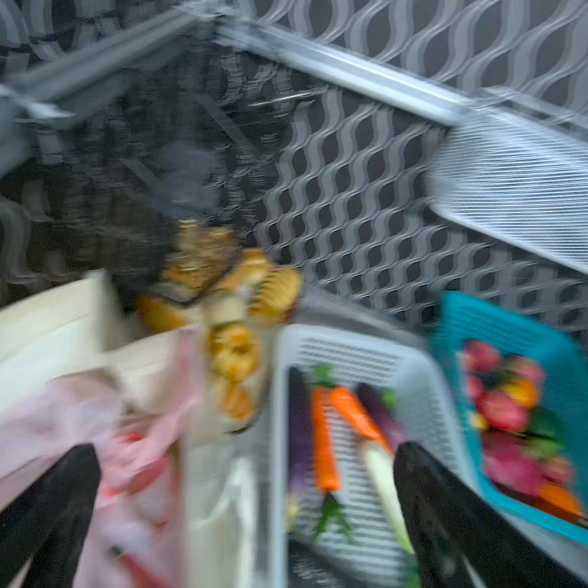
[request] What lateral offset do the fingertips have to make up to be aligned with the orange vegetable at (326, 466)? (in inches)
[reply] The left/right displacement of the orange vegetable at (326, 466) relative to the tool tip is 4.5 in to the right.
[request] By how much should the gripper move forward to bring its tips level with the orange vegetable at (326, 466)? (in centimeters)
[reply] Ignoring sideways offset, the orange vegetable at (326, 466) is ahead of the fingertips along the tool axis by 23.4 cm.
